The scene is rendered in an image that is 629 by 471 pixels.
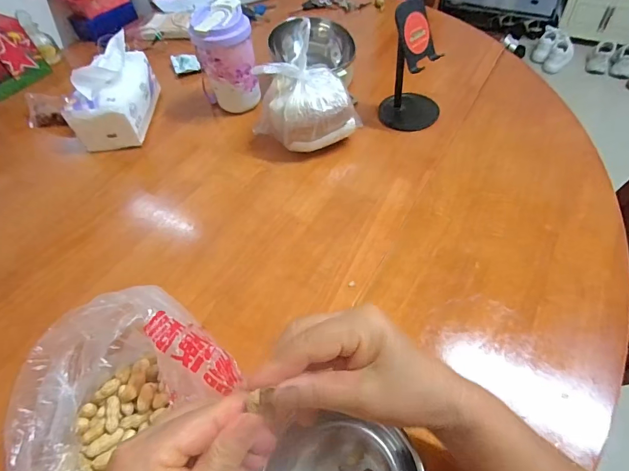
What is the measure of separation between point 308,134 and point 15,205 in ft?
1.455

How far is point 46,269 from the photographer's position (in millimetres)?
481

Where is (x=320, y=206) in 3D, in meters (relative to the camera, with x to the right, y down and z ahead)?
(0.009, -0.038, 0.501)

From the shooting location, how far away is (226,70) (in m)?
0.593

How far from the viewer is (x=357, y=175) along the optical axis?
1.747 feet

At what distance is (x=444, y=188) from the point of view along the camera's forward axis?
50.4cm

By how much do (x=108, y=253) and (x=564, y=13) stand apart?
266.8 centimetres

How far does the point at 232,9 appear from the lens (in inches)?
22.80

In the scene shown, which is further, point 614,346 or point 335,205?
point 335,205

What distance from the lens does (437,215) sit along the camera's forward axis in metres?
0.475

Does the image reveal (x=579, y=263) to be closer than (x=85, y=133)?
Yes

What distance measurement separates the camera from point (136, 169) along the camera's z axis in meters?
0.612

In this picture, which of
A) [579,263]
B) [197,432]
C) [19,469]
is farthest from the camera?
[579,263]

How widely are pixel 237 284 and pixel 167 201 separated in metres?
0.186

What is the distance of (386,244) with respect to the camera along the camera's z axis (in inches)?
17.83

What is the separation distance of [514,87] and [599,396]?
52.4 centimetres

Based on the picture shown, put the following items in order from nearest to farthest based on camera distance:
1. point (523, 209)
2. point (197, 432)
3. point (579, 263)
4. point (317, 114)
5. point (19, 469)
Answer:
point (197, 432), point (19, 469), point (579, 263), point (523, 209), point (317, 114)

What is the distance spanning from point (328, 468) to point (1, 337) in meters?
0.382

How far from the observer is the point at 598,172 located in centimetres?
49.6

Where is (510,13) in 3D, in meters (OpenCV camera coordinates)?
(1.214, -1.366, 2.301)

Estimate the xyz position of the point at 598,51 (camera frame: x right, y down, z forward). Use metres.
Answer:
(1.568, -1.015, 2.018)

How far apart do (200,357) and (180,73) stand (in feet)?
2.100

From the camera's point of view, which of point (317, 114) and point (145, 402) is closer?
point (145, 402)
